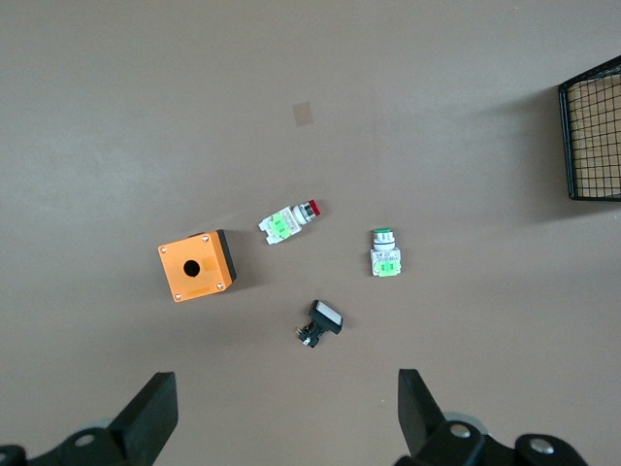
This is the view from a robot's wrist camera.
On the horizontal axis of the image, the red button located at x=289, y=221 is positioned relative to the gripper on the left.
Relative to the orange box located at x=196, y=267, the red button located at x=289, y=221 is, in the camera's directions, 0.124 m to the right, 0.061 m up and 0.006 m forward.
